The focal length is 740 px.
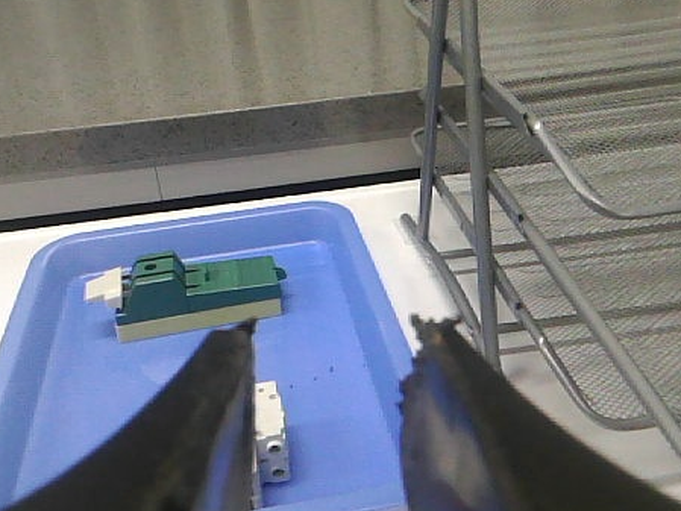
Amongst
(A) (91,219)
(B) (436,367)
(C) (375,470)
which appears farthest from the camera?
(A) (91,219)

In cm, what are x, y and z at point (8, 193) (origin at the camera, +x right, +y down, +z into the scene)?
(-31.6, -5.9, 70.4)

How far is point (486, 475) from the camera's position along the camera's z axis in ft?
0.263

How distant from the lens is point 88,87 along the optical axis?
0.777m

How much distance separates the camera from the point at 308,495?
417 mm

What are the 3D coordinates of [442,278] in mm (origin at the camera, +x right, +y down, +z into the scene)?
(78, 17, 577)

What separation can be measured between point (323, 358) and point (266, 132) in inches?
11.01

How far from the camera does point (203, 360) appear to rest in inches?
4.21

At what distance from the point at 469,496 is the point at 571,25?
62.1 cm

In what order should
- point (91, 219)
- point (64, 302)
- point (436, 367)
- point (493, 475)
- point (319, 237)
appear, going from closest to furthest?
point (493, 475), point (436, 367), point (64, 302), point (319, 237), point (91, 219)

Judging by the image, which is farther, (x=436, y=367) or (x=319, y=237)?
(x=319, y=237)

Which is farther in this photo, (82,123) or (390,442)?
(82,123)

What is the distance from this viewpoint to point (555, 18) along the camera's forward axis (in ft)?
2.114

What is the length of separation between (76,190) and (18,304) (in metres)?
0.191

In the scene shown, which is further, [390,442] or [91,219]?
[91,219]

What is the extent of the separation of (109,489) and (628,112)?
0.450 m

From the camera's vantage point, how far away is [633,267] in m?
0.558

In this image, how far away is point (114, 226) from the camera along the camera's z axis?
70.5 centimetres

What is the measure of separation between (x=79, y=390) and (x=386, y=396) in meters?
0.206

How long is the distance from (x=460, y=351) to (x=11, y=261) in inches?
24.91

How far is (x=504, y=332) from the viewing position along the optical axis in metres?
0.522

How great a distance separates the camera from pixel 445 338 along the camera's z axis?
0.365 ft

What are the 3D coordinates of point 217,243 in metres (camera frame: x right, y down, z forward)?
(-0.107, -0.011, 0.644)
